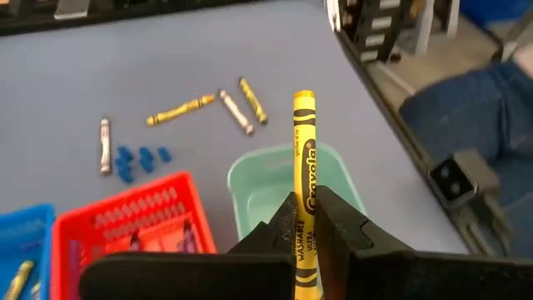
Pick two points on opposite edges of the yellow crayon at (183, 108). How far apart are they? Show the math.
Physical size ≈ 9.1 cm
Opposite edges: (146, 123), (214, 97)
Size in pixels = √((214 − 146)² + (123 − 97)²) = 73 px
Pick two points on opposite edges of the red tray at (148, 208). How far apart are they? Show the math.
Physical size ≈ 11.5 cm
Opposite edges: (52, 261), (203, 210)
Size in pixels = √((203 − 52)² + (261 − 210)²) = 159 px
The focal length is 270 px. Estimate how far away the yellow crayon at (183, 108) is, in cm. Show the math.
Depth = focal length × physical size / size in pixels = 270 × 9.1 / 73 = 33.7 cm
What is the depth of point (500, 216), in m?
0.233
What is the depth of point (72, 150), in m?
0.318
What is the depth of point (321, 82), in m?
0.383
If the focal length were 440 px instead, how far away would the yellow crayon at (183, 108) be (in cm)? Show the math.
Depth = focal length × physical size / size in pixels = 440 × 9.1 / 73 = 54.8 cm
